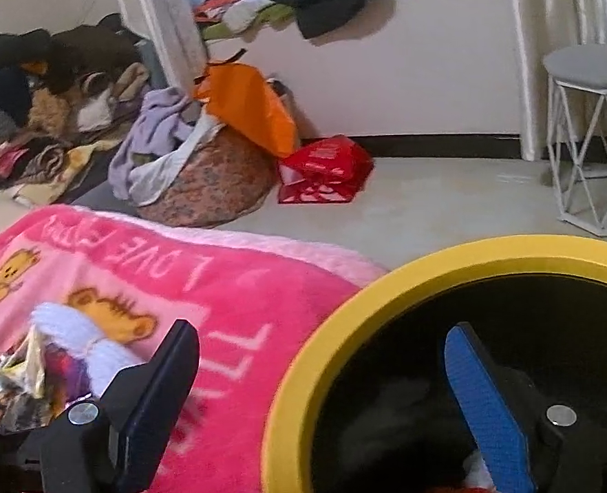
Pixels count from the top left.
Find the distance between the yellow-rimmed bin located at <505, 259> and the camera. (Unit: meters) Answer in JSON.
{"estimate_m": 0.266}
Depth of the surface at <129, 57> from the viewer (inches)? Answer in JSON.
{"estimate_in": 67.3}
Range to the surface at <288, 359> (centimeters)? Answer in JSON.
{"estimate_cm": 28.6}
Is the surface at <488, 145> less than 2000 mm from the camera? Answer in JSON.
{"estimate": true}
